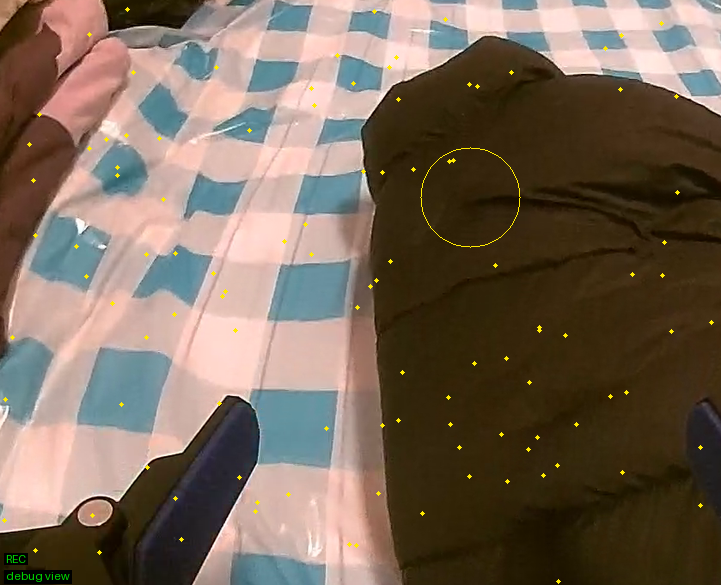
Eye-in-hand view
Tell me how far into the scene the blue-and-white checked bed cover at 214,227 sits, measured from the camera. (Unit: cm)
43.8 centimetres
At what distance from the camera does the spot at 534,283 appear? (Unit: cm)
21.2 centimetres
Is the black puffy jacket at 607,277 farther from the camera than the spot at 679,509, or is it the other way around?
The black puffy jacket at 607,277
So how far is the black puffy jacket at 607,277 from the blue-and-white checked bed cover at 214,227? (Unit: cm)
33.2 centimetres
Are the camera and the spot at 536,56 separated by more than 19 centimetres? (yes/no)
Yes
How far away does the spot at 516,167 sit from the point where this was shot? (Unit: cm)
25.3 centimetres
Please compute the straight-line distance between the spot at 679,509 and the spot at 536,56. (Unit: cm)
27.8 centimetres
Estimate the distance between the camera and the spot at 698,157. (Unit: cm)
21.3 centimetres
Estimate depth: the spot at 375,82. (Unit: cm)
59.8 centimetres
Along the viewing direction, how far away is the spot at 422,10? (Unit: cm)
68.3 centimetres
